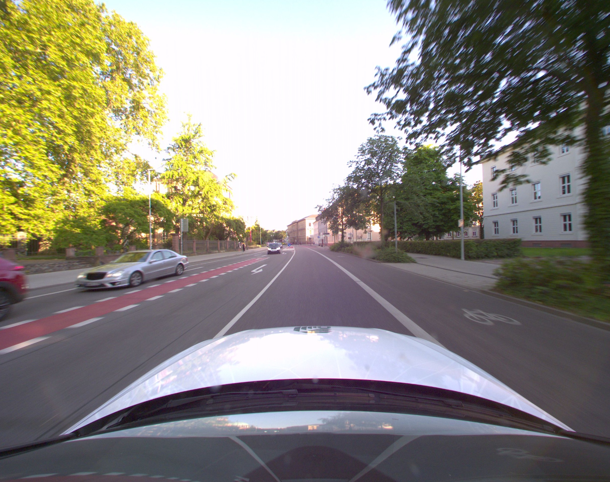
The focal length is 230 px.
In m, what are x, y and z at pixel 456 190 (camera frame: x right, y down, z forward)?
(18.94, -6.21, 29.38)

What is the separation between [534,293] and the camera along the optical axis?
17.9ft

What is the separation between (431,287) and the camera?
730 centimetres

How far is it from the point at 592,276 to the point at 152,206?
27.8 m

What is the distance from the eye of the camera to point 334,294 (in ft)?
21.6

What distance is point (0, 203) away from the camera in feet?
64.6

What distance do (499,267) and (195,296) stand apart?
908cm

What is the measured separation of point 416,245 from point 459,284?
17.1 meters

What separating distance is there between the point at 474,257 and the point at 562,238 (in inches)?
693

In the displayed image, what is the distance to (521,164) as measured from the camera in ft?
20.0

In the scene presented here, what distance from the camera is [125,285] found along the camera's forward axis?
8.33 meters

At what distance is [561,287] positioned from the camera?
5.20m

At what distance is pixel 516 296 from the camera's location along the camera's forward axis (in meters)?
5.73

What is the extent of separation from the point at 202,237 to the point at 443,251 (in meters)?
37.8

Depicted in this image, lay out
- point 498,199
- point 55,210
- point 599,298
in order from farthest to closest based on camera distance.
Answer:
1. point 498,199
2. point 55,210
3. point 599,298

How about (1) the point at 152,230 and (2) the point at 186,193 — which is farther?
(2) the point at 186,193

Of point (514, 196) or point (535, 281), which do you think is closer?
point (535, 281)

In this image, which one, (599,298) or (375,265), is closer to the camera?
(599,298)

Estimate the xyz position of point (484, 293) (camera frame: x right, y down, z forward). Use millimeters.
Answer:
(4918, 1499, 6399)

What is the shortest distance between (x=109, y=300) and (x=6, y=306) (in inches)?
74.4

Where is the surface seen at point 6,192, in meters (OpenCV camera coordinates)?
(-28.82, -4.44, 21.73)

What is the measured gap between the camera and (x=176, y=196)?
104 feet

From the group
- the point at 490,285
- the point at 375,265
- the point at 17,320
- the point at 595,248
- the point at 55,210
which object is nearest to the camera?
the point at 595,248
